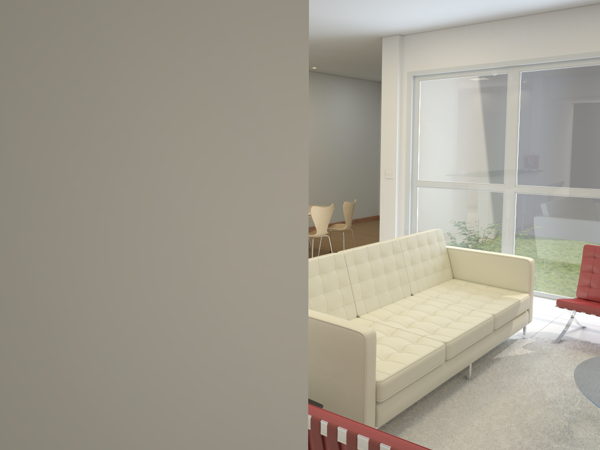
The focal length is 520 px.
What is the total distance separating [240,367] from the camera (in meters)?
0.23

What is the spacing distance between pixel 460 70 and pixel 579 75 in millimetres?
1334

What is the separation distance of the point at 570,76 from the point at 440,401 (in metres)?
3.94

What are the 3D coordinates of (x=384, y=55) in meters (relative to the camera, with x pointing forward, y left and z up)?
(6.92, -1.13, 2.29)

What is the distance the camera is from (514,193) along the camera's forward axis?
6.13 m

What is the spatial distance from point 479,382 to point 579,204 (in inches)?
112

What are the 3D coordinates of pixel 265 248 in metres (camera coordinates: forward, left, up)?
(0.24, 0.02, -0.01)

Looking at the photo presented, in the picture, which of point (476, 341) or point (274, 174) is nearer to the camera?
point (274, 174)

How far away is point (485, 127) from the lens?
6.27 metres

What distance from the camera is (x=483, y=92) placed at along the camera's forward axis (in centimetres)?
624

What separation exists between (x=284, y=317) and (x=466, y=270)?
5056 mm

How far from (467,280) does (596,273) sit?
1.14 metres

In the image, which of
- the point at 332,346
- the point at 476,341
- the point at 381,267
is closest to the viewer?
the point at 332,346

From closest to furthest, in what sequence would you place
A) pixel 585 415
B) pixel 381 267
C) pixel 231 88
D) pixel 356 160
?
pixel 231 88
pixel 585 415
pixel 381 267
pixel 356 160

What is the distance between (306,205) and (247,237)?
0.04 metres

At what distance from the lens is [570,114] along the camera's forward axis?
5.62m

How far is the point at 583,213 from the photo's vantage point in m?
5.67

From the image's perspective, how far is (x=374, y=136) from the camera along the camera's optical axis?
11.9 m

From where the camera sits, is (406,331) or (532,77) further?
(532,77)

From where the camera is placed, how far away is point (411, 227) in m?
7.12

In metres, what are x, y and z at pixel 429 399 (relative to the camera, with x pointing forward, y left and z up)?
(3.65, -0.88, -1.19)

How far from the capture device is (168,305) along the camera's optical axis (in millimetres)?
200
